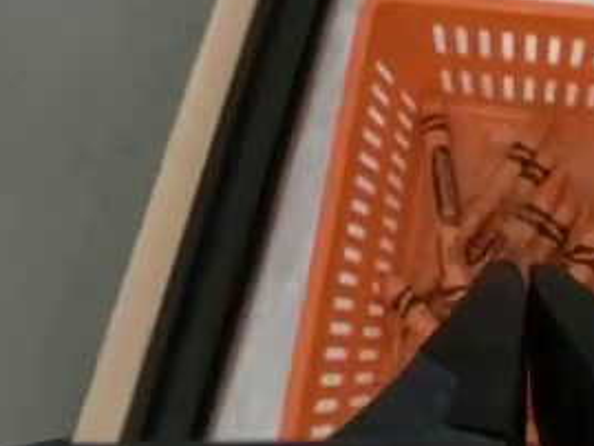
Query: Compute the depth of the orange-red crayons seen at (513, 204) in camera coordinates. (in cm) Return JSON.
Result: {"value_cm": 23}
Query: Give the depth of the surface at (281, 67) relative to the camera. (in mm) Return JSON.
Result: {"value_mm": 268}
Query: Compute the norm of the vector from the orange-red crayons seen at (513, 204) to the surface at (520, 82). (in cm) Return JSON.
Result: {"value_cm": 4}
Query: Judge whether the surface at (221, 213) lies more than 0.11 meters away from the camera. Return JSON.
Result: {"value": true}
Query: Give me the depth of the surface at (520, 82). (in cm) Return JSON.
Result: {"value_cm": 23}
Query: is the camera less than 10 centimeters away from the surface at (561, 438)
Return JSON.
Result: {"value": true}
